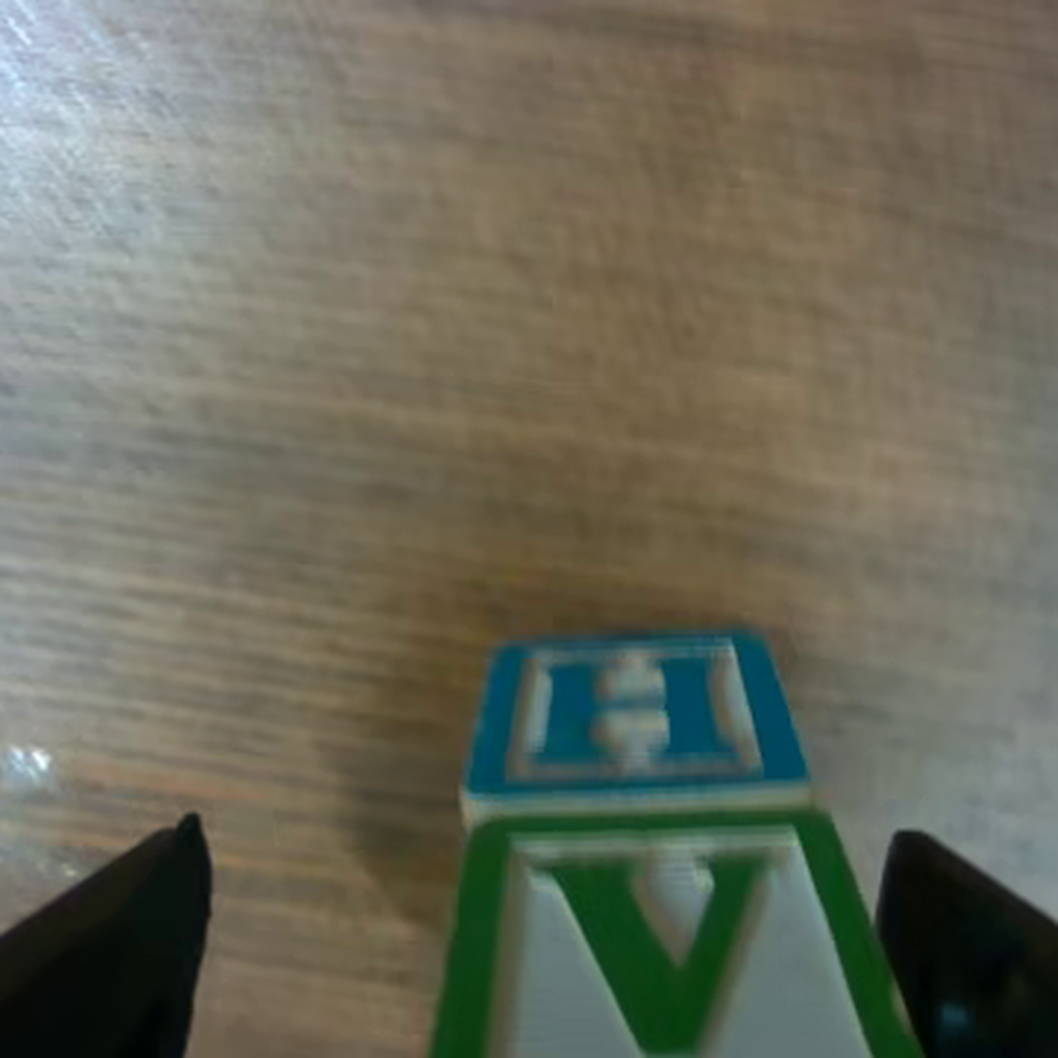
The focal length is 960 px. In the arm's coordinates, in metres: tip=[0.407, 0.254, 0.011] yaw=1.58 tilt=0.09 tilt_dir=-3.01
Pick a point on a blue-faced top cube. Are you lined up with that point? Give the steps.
Blue-faced top cube: at (633, 721)
Spot straight below the gripper: (544, 763)
Gap right in the picture ≈ 0.009 m
Gap up in the picture ≈ 0.018 m
Picture right, in the arm's axes = (cos(yaw), sin(yaw)) = (cos(1.58), sin(1.58)) = (-0.009, 1.000)
Picture up, in the arm's axes = (-sin(yaw), cos(yaw)) = (-1.000, -0.009)
Move = gap right × picture right + gap up × picture up = 0.009 × (-0.009, 1.000) + 0.018 × (-1.000, -0.009) = (-0.018, 0.009) m
Goal = tip + move = (0.407, 0.254) + (-0.018, 0.009) = (0.389, 0.263) m
Distance to move = √((-0.018)² + 0.009²) = 0.02012 m
Lined up (within 0.02 m)? 0.02012 ≥ 0.02, so no
